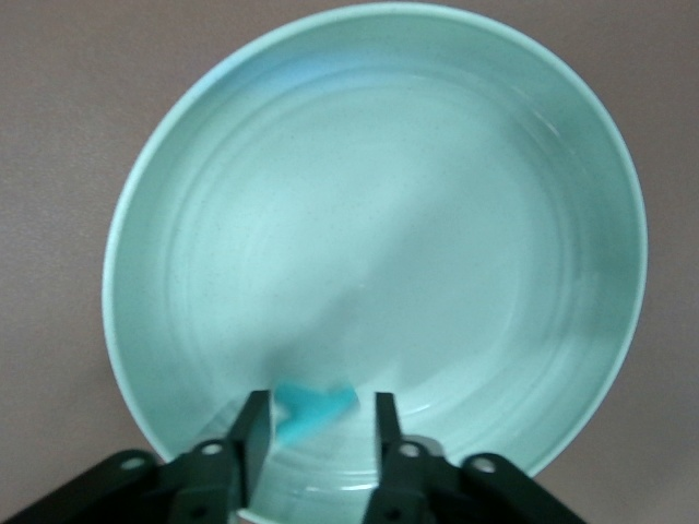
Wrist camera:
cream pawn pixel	Not visible
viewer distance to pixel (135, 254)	0.14 m
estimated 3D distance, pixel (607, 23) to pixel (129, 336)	0.21 m
